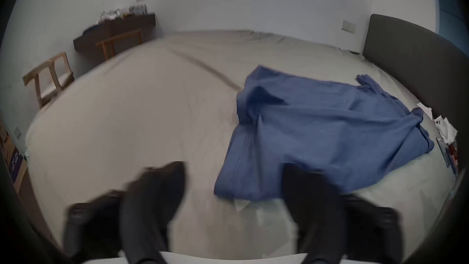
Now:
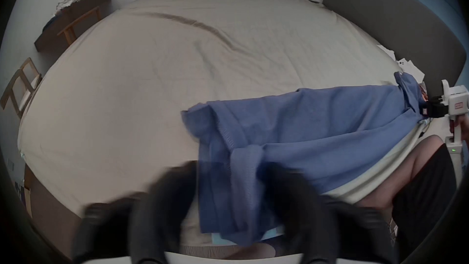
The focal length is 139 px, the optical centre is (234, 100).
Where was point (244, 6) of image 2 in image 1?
[292, 66]
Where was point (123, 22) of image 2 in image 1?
[160, 59]
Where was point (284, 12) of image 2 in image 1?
[333, 75]
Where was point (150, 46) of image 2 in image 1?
[182, 116]
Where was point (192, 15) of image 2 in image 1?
[236, 72]
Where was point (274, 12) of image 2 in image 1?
[325, 76]
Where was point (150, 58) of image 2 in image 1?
[180, 139]
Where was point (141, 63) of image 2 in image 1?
[168, 143]
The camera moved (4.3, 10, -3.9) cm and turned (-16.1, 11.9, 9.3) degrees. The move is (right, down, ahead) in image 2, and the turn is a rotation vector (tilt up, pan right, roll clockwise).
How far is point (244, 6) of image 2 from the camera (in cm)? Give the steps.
In image 1: (292, 66)
Lens distortion: too large to triangulate
Depth ~ 48.6 cm
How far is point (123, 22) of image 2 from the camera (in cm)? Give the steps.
In image 1: (160, 59)
Lens distortion: too large to triangulate
Depth ~ 40.1 cm
